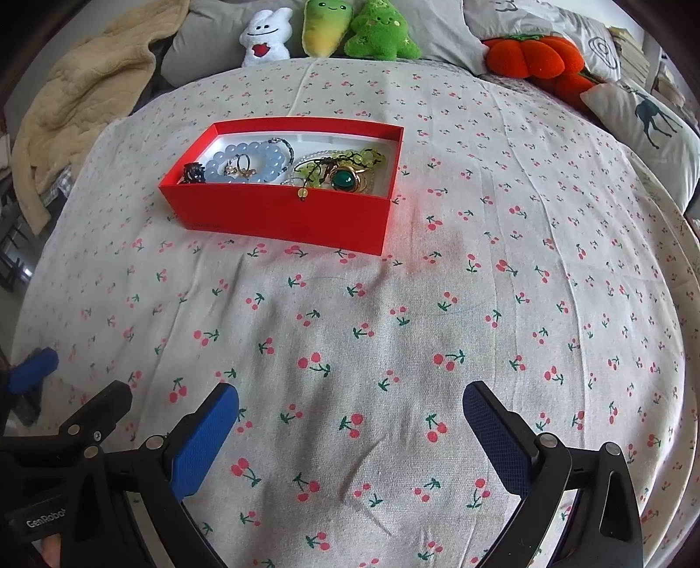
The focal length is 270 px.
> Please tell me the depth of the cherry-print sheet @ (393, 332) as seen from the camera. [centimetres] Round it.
I'd say 16 cm.
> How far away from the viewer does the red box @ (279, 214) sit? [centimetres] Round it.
Its depth is about 17 cm.
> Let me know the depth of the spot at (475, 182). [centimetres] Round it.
22 cm from the camera.
